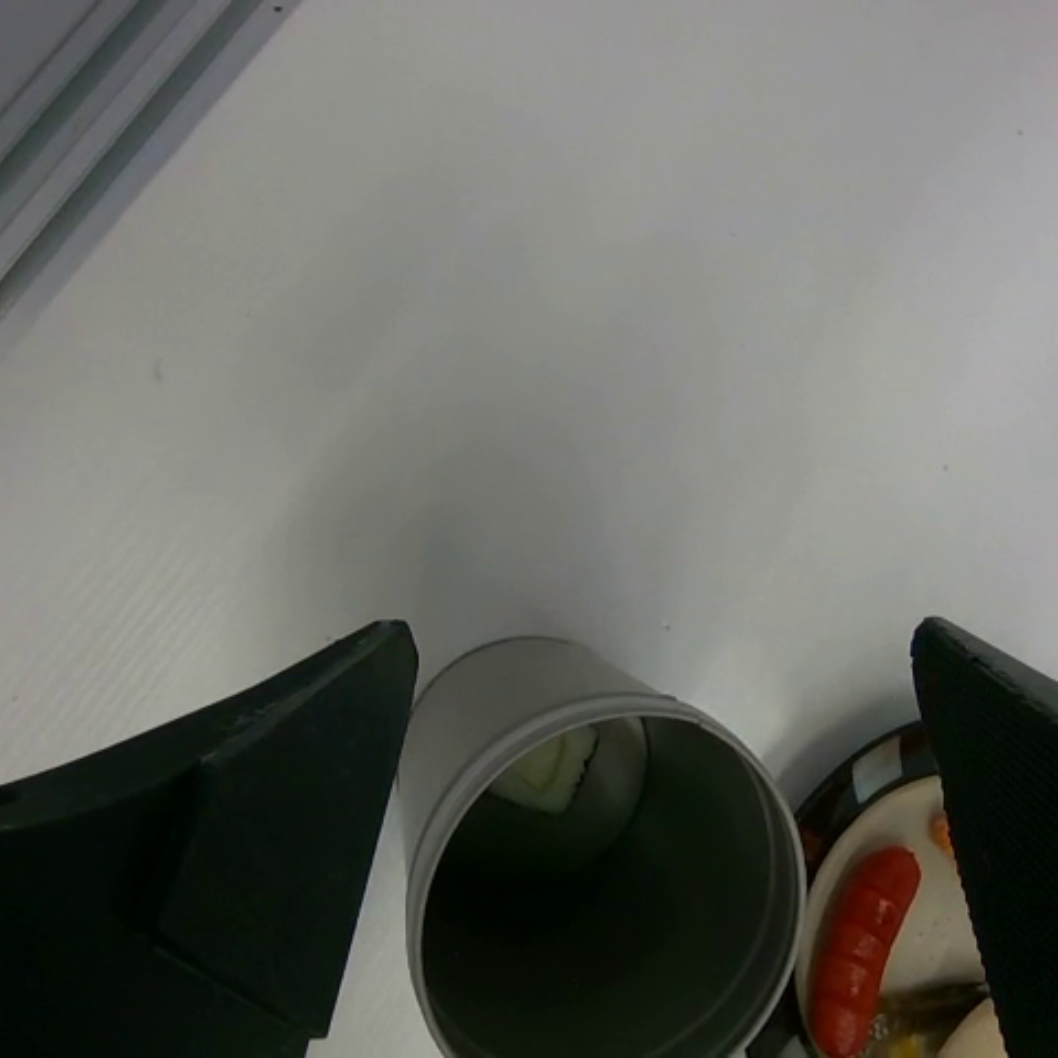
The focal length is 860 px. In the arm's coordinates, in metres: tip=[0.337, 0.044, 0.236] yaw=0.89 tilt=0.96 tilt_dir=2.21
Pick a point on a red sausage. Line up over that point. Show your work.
Red sausage: at (876, 898)
Where the gripper would land: (489, 600)
Gap right in the image ≈ 0.165 m
Gap up in the image ≈ -0.134 m
Image right, in the arm's axes = (cos(yaw), sin(yaw)) = (cos(0.89), sin(0.89)) = (0.629, 0.777)
Image up, in the arm's axes = (-sin(yaw), cos(yaw)) = (-0.777, 0.629)
Move = gap right * image right + gap up * image up = 0.165 * (0.629, 0.777) + (-0.134) * (-0.777, 0.629) = (0.208, 0.044) m
Target = tip + move = (0.337, 0.044) + (0.208, 0.044) = (0.545, 0.088) m
Distance to move = sqrt(0.208^2 + 0.044^2) = 0.213 m
Lined up already (within 0.02 m)? 0.213 >= 0.02, so no
